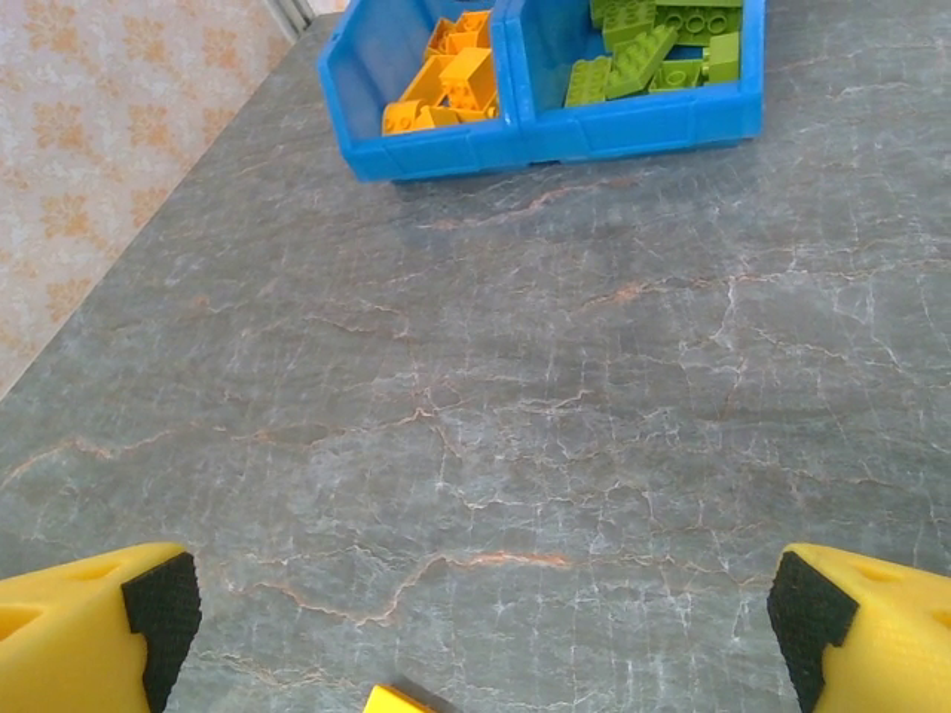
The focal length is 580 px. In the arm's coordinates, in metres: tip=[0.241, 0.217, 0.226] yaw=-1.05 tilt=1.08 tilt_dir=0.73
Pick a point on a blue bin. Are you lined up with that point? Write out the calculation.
Blue bin: at (552, 140)
Going straight down, the gripper lands at: (655, 676)
Offset right in the image ~ -0.011 m
Offset up in the image ~ 0.323 m
Image right, in the arm's axes = (cos(yaw), sin(yaw)) = (cos(-1.05), sin(-1.05)) = (0.498, -0.867)
Image up, in the arm's axes = (-sin(yaw), cos(yaw)) = (0.867, 0.498)
Move = offset right * image right + offset up * image up = -0.011 * (0.498, -0.867) + 0.323 * (0.867, 0.498) = (0.275, 0.170) m
New position = tip + move = (0.241, 0.217) + (0.275, 0.170) = (0.516, 0.387) m
Distance to move = sqrt(0.275**2 + 0.170**2) = 0.323 m
Lined up (within 0.02 m)? 0.323 >= 0.02, so no
